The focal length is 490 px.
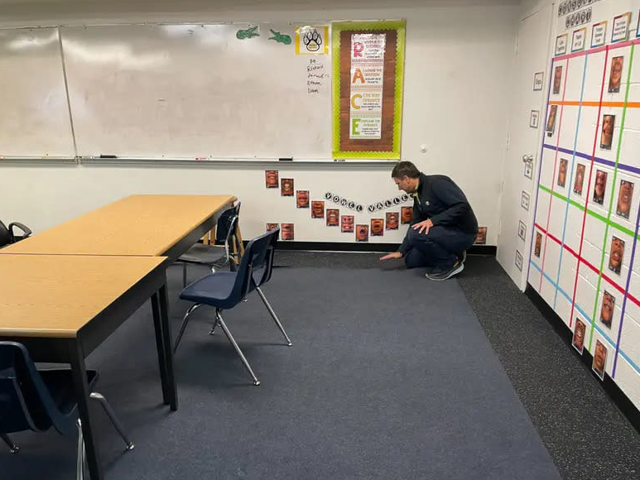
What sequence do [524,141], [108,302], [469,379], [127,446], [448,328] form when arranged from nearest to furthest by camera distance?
[108,302]
[127,446]
[469,379]
[448,328]
[524,141]

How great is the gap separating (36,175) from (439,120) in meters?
3.82

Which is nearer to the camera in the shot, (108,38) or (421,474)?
(421,474)

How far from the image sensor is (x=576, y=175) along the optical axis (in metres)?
2.77

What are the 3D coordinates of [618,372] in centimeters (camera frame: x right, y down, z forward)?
(139, 62, 229)

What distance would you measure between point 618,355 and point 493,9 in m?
2.97

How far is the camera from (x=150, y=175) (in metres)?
4.61

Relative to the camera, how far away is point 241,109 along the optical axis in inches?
173

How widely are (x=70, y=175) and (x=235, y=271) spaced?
2356mm

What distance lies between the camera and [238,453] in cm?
203

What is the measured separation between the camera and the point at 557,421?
7.22 feet

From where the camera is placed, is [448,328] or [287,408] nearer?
[287,408]

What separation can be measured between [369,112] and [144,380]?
2.85 m

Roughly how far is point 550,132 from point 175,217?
2.50 metres

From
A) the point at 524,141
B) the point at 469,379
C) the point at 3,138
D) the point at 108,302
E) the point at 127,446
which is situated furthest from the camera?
the point at 3,138

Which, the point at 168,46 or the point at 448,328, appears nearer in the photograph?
the point at 448,328

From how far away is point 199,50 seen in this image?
4.29 metres

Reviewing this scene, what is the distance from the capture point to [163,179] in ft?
15.1

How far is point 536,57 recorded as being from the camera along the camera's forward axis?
11.5 ft

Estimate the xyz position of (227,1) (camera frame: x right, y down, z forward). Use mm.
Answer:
(-784, -2021, 4157)

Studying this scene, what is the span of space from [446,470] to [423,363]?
82 cm

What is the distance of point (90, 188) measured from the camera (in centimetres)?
472

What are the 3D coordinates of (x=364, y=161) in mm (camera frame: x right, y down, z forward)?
(400, -700, 4394)
